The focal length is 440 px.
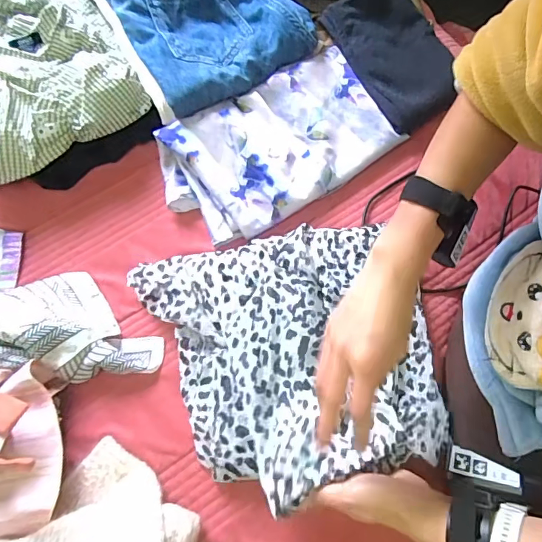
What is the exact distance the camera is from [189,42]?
64.6 centimetres

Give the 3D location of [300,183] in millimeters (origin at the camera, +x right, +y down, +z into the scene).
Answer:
(45, -127, 612)

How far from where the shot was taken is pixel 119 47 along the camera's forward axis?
667 millimetres

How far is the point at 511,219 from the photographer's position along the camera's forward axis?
1.898ft

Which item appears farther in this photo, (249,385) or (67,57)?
(67,57)

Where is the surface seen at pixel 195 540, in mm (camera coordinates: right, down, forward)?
(-67, 269, 522)

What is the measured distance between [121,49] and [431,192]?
1.774 feet

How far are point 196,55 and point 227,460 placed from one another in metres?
0.533

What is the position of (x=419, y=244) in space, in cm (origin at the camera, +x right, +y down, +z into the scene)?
(13.0, -2.4, 36.5)

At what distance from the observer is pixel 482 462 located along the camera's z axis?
409mm

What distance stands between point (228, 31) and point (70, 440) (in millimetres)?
583

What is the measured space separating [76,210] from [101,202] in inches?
1.37

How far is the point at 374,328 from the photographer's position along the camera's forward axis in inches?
14.11

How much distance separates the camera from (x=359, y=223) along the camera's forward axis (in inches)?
24.13

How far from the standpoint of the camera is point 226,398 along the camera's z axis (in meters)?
0.537

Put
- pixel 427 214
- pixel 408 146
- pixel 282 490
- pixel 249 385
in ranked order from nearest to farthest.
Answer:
pixel 427 214, pixel 282 490, pixel 249 385, pixel 408 146

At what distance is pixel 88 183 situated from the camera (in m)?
0.687

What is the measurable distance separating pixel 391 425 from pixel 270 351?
0.518ft

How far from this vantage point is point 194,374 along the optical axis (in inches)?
22.54

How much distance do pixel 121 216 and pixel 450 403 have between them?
1.655 ft

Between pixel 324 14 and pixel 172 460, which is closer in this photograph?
pixel 172 460

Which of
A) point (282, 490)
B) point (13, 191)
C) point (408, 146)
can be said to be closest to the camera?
point (282, 490)
